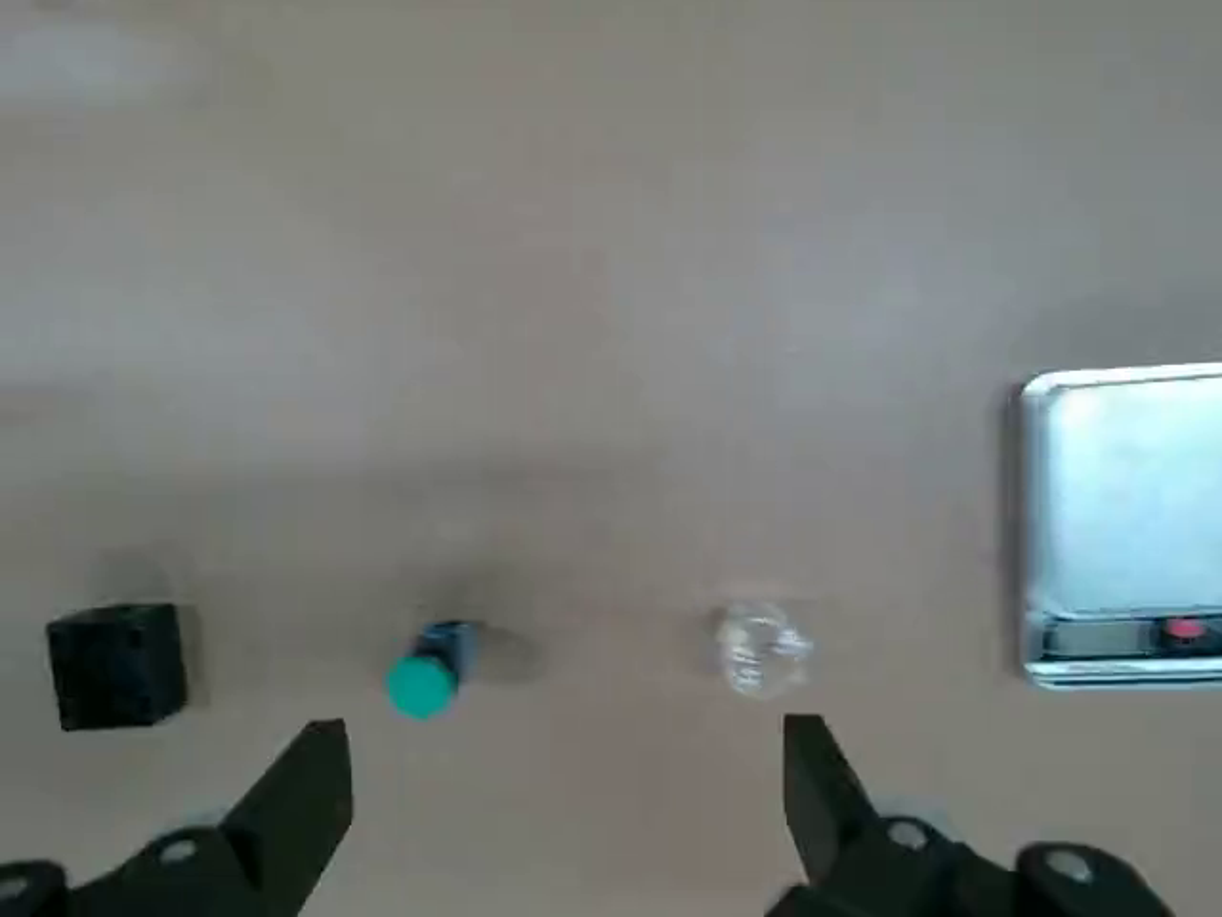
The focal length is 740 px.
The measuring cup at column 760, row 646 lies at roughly fifty centimetres from the camera.
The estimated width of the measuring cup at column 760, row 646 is six centimetres.
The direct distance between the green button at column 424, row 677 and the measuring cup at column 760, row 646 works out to twenty-two centimetres.
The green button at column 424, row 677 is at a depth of forty-three centimetres.
